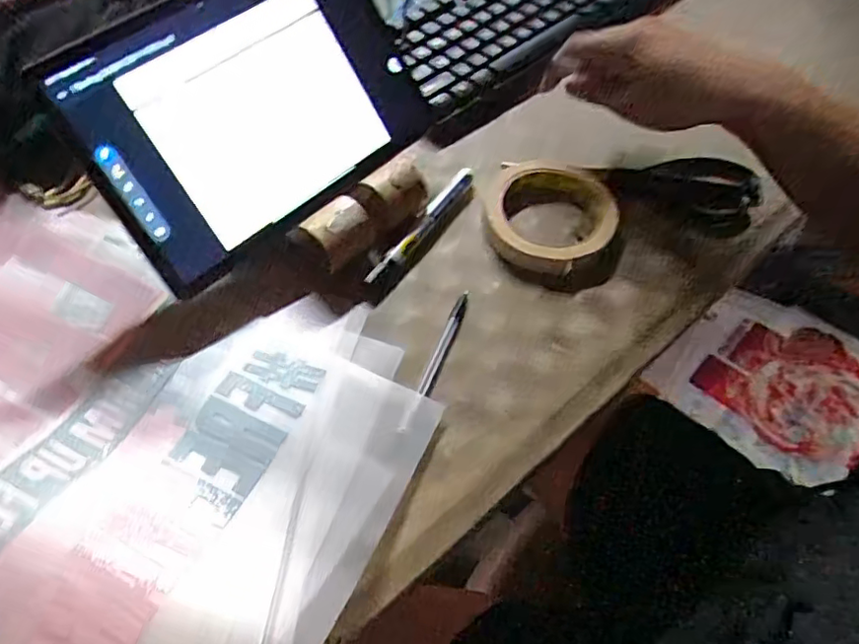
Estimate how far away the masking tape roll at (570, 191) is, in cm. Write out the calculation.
Edges: (482, 223), (620, 223)
Real size across the view: about 10.5 cm
Size in pixels = 620 - 482 = 138 px
Focal length: about 610 px
Distance from the camera = focal length * real size / size in pixels = 610 * 10.5 / 138 = 46.4 cm
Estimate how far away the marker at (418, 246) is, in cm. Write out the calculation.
Edges: (473, 174), (365, 301)
Real size across the view: about 12.7 cm
Size in pixels = sqrt((473 - 365)^2 + (301 - 174)^2) = 167 px
Distance from the camera = focal length * real size / size in pixels = 610 * 12.7 / 167 = 46.4 cm
